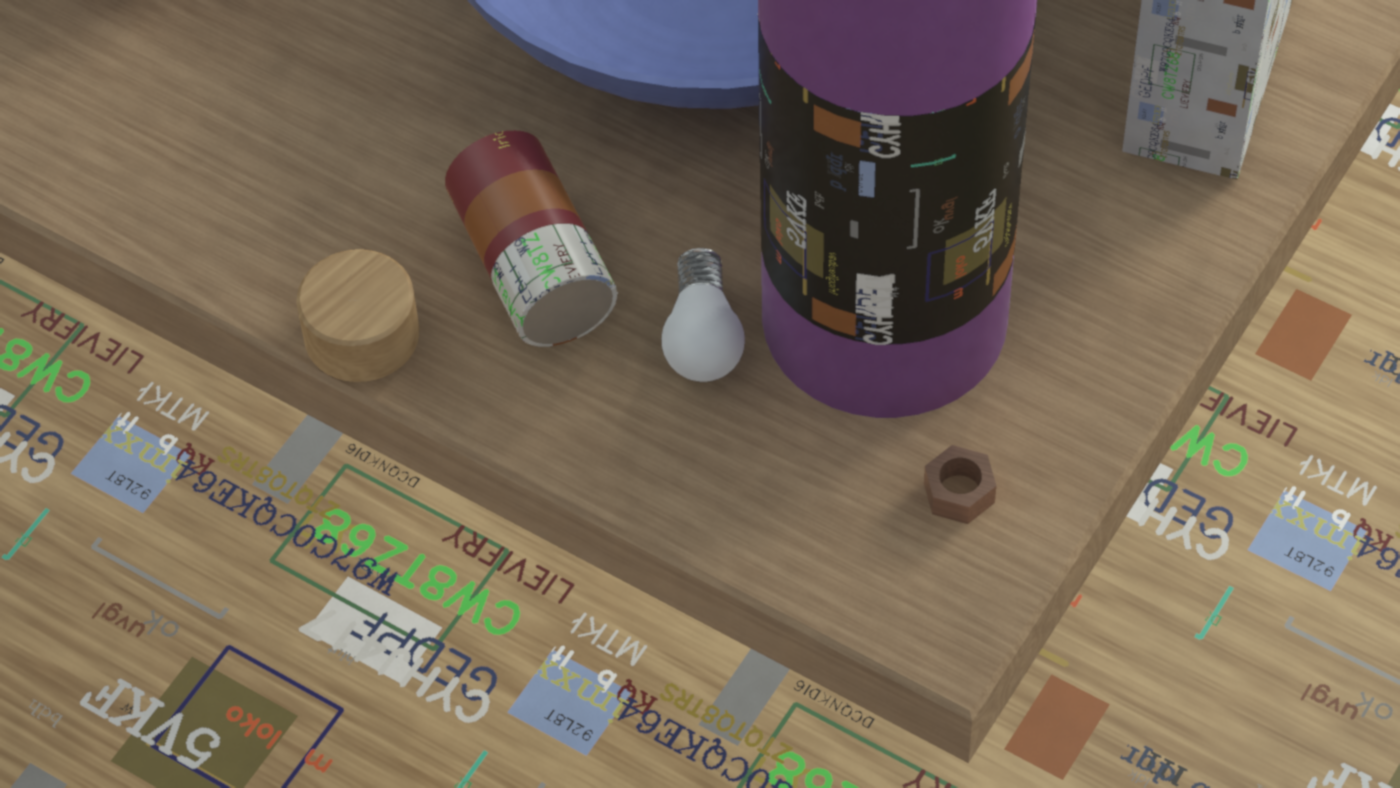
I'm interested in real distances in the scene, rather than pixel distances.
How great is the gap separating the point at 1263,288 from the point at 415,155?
10.73 inches

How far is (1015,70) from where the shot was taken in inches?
37.86

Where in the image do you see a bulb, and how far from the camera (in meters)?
(702, 321), 1.067 meters

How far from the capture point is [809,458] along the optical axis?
3.508ft

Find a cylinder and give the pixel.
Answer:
[358,315]

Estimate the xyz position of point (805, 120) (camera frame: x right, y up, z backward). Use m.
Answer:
(0.029, 0.075, -0.968)

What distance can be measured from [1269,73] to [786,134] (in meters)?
0.227

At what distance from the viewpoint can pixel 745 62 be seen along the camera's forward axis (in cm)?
114.6

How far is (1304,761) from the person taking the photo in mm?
1713

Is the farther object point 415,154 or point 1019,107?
point 415,154

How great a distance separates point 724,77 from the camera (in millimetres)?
1138

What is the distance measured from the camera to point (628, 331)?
109.6 cm

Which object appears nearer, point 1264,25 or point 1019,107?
point 1019,107

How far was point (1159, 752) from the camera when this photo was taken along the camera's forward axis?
171.7cm

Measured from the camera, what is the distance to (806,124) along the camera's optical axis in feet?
3.181

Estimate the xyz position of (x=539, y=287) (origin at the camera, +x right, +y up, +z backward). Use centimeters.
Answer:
(-4.8, 3.2, -106.8)

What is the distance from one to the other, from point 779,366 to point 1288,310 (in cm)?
82.0

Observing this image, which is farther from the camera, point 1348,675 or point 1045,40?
point 1348,675

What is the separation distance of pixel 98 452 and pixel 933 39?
0.980 m
